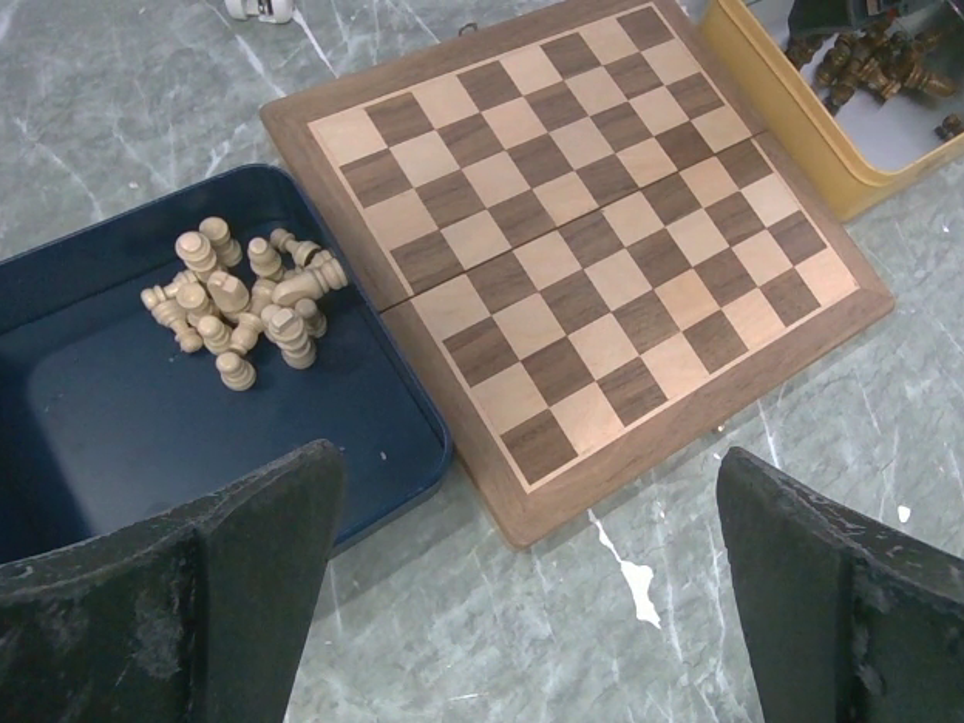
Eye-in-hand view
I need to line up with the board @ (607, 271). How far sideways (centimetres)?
3.5 cm to the right
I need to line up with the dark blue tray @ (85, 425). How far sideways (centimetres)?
23.0 cm to the left
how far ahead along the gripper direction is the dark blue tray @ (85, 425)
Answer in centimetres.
10.7 cm
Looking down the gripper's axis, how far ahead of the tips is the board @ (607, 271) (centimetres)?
21.2 cm
